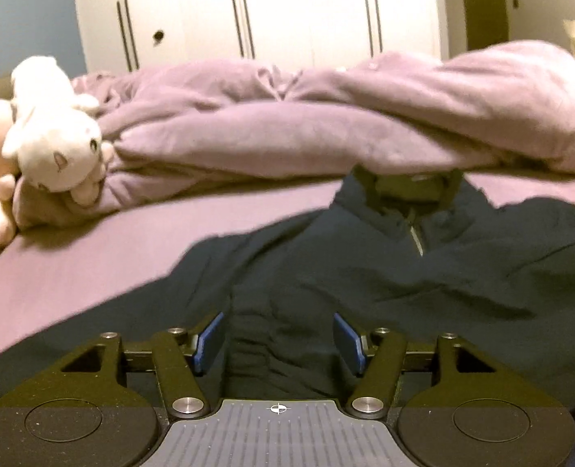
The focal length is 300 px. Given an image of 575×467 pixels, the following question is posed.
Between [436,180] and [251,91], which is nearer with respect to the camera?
[436,180]

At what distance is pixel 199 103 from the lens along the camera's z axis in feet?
1.690

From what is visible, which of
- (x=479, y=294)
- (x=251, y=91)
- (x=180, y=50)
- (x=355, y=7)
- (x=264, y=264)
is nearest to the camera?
(x=479, y=294)

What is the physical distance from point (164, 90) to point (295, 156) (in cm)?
32.7

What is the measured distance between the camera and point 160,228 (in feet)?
1.435

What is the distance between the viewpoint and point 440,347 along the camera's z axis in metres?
0.084

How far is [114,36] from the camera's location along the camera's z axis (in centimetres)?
157.5

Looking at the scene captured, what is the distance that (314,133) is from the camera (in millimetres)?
448

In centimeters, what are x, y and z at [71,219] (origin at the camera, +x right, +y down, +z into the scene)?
(-42.9, -3.2, 49.5)

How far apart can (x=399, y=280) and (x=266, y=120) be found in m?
0.336

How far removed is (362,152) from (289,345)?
33.6 cm

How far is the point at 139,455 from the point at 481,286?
0.829 ft

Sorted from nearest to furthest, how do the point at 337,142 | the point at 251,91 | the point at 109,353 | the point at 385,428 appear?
1. the point at 385,428
2. the point at 109,353
3. the point at 337,142
4. the point at 251,91

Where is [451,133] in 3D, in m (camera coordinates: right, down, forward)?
(0.274, -0.168, 0.435)

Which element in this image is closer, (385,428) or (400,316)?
(385,428)

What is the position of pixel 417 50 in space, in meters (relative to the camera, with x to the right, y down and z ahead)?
(0.861, -1.205, 1.597)

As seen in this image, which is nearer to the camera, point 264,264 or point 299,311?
point 299,311

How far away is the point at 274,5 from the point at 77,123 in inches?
65.92

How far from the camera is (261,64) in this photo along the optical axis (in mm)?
577

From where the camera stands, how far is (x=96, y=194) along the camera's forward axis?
50.0 centimetres

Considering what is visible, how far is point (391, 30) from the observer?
1542 mm

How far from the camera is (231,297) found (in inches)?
9.47

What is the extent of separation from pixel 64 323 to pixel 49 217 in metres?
0.381
